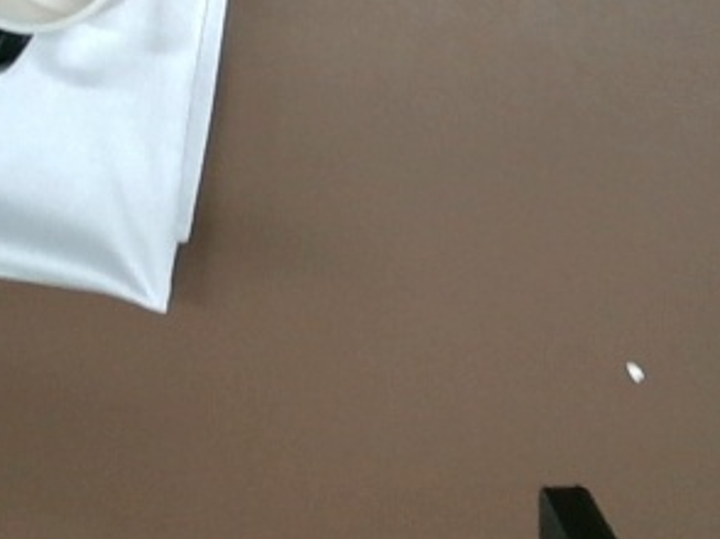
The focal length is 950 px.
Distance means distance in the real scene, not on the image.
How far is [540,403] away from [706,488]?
4.76 inches

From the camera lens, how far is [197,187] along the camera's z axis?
0.536m

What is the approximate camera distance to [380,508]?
60.7 centimetres

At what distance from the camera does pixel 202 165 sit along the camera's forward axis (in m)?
0.538

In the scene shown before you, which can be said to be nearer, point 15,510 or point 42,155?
point 42,155

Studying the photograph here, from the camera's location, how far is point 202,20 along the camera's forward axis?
19.98 inches

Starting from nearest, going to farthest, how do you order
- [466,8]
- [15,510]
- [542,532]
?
[542,532] < [466,8] < [15,510]

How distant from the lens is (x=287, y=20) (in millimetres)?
519

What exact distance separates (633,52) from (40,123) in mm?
337

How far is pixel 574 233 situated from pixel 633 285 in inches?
1.90

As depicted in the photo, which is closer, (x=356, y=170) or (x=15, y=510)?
(x=356, y=170)

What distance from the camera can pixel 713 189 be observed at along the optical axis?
0.558 m

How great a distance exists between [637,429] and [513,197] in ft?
0.549

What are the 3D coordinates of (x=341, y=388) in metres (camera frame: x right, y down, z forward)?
(-0.012, 0.070, 0.583)

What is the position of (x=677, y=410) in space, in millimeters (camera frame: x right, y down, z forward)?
(193, 84, 597)

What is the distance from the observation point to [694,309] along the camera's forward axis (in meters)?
0.578

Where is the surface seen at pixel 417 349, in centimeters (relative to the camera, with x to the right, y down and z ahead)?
(3.4, 4.6, 57.8)

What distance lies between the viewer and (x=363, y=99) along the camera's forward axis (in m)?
0.533

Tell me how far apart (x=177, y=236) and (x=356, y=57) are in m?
0.144

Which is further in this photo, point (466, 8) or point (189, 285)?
point (189, 285)

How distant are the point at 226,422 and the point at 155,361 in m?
0.057

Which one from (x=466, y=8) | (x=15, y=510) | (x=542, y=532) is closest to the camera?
(x=542, y=532)

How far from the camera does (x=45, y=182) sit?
528 mm
